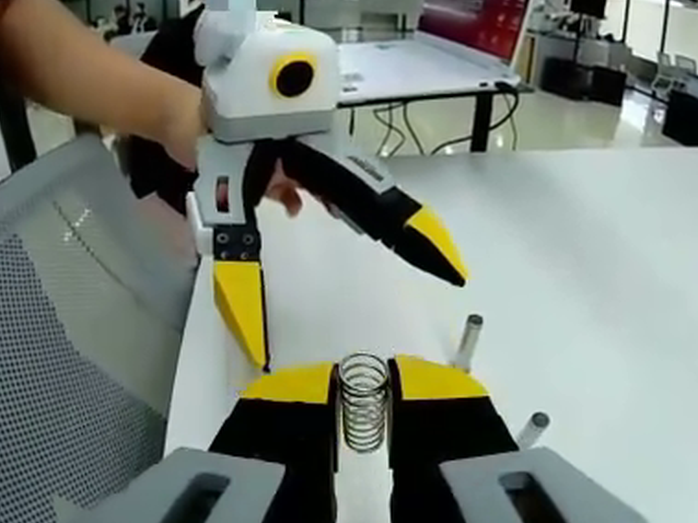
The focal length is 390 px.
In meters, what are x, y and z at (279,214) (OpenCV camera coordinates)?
(-0.085, -0.056, 0.467)

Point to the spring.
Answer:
[361,407]

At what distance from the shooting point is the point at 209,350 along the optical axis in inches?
11.68

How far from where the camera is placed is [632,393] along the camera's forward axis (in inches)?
9.51

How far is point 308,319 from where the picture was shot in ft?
1.08

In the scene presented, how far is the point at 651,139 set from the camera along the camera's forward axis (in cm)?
319.8

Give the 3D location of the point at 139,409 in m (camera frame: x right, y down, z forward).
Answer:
(-0.153, 0.117, 0.247)

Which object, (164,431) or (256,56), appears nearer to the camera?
(256,56)

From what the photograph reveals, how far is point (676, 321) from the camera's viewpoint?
0.29 m

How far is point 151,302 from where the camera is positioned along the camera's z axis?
1.001 ft

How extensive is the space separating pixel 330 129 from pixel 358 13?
5.71 metres

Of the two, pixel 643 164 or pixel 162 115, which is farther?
pixel 643 164

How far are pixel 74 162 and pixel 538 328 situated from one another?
0.41 m

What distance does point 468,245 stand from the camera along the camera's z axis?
414 millimetres

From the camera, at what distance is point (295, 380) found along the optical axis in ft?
0.34

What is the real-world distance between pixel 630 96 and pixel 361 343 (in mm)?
5923

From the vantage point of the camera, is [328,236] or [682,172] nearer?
[328,236]

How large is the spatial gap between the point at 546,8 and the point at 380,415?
5987 millimetres
